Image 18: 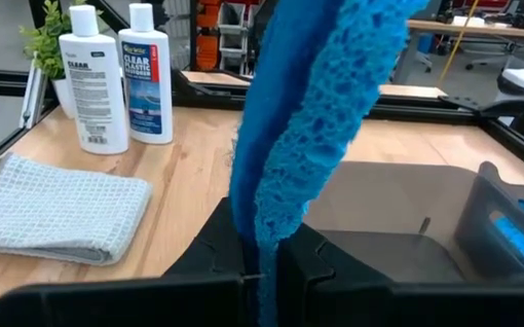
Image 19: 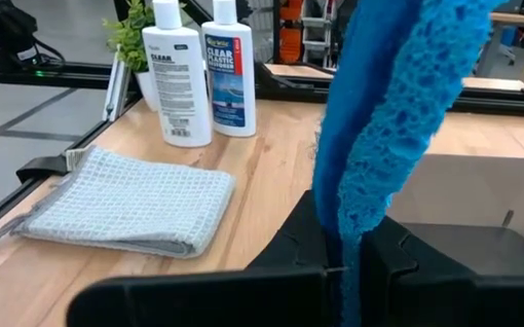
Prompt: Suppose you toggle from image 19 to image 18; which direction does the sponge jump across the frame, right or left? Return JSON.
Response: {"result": "left"}

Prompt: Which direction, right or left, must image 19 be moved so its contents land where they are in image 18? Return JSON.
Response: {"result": "left"}

